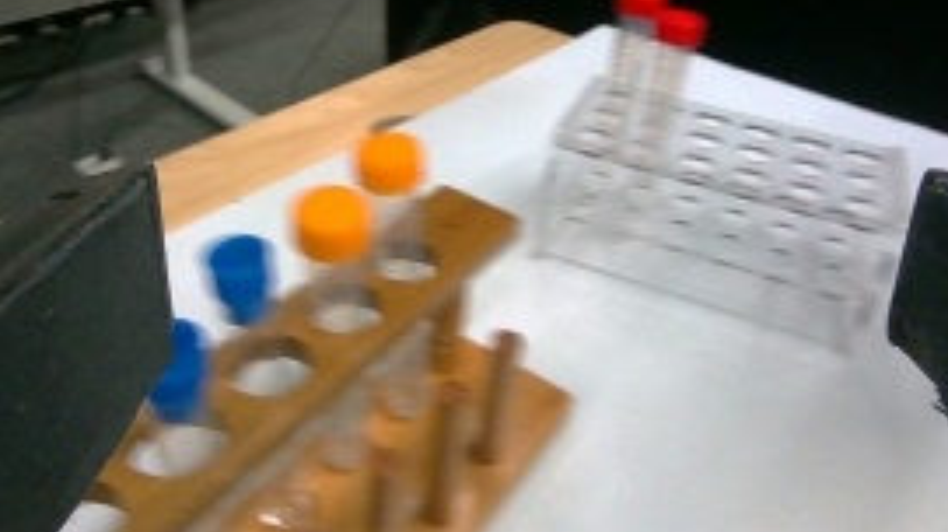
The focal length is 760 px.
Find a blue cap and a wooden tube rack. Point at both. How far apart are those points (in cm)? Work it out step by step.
Blue cap: at (239, 260), depth ≈ 18.7 cm
Wooden tube rack: at (187, 512), depth ≈ 17.0 cm
Difference across the image ≈ 5.5 cm
Depth difference = 18.7 - 17.0 = 1.7 cm
Distance = √(difference across the image² + depth difference²) = √(5.5² + 1.7²) = 5.8 cm
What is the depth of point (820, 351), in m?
0.348
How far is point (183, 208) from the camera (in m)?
0.442
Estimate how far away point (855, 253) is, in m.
0.326
